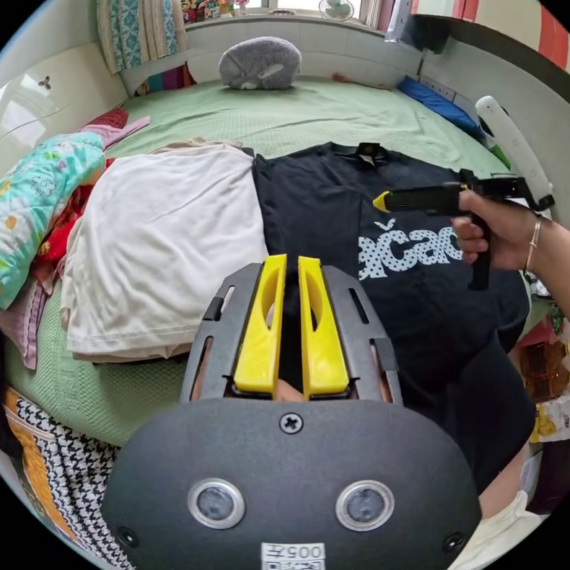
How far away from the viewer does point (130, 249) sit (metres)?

0.211 m

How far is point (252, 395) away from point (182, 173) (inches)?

14.2 in

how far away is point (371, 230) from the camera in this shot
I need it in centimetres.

36.3 cm

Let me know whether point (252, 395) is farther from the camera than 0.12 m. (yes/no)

no

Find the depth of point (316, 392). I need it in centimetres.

6.4 cm

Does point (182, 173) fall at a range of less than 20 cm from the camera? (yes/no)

no

